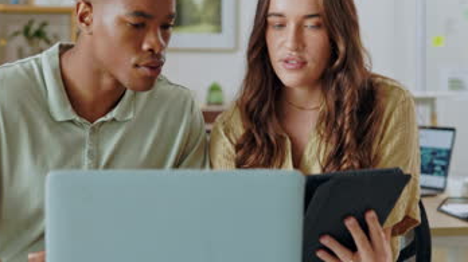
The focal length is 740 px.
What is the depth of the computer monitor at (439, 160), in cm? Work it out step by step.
Endpoints: (437, 126), (437, 194)
True size ≈ 25.6 cm
Apparent size = 194 - 126 = 68 px
Depth = focal length × true size / apparent size = 740 × 25.6 / 68 = 278.6 cm
